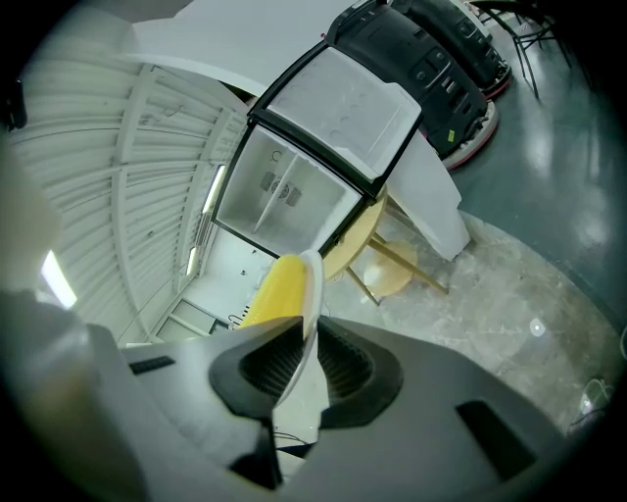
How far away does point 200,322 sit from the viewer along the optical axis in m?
3.869

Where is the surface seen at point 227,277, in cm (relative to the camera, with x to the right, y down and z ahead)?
(-304.1, 105.1, 480.1)

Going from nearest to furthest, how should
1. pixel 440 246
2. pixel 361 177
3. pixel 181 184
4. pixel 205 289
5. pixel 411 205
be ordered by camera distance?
1. pixel 361 177
2. pixel 411 205
3. pixel 440 246
4. pixel 181 184
5. pixel 205 289

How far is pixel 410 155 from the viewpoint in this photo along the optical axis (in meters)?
0.463

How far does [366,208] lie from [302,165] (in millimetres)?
344

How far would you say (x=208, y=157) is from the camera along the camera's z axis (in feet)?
7.230

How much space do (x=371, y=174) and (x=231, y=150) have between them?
3948mm

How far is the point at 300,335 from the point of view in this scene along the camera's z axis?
0.332 feet

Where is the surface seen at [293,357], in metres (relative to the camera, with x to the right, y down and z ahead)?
(-0.015, 0.080, 0.095)

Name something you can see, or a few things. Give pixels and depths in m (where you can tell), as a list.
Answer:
- corn (279,289): 0.130 m
- plate (312,295)

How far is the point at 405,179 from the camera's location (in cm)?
51.4

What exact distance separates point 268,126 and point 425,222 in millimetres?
751

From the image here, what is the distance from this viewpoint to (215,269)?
4614 millimetres

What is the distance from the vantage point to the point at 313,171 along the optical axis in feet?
2.030

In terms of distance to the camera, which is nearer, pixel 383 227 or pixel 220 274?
pixel 383 227

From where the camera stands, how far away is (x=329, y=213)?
0.689 metres

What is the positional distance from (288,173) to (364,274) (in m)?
0.815

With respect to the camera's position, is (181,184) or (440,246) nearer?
(440,246)
